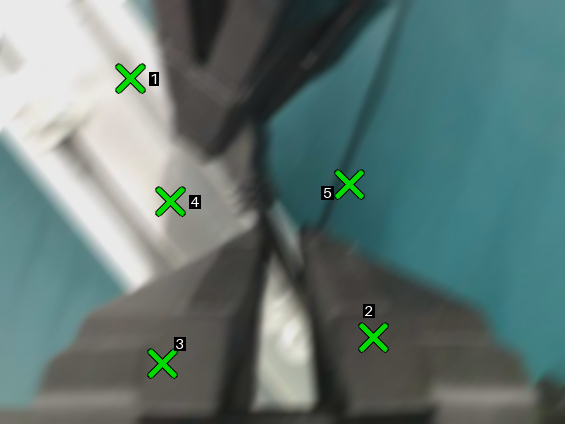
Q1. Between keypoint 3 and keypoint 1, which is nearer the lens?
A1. keypoint 3

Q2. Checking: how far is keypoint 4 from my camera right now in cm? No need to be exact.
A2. 21

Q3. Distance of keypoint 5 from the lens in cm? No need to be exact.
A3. 25

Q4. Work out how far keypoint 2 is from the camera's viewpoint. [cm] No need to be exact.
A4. 8

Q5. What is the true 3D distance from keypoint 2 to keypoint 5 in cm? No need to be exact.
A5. 18

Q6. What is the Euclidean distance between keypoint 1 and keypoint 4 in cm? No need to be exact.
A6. 5

